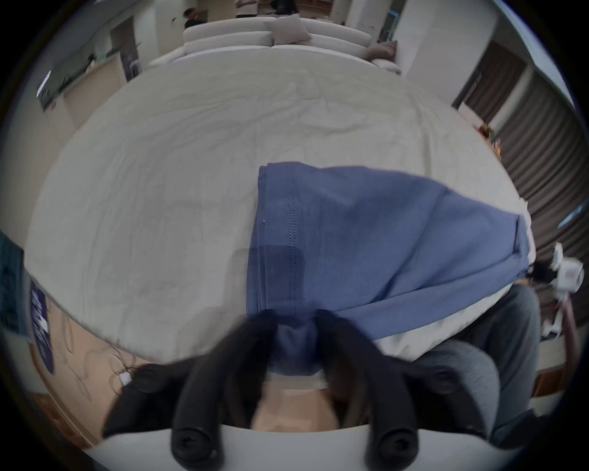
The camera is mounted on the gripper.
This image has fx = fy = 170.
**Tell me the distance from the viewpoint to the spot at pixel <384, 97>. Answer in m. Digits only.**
0.273

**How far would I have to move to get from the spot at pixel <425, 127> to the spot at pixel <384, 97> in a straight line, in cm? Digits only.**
11.3

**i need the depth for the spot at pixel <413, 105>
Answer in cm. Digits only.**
30.3

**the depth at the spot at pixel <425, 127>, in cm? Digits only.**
24.8

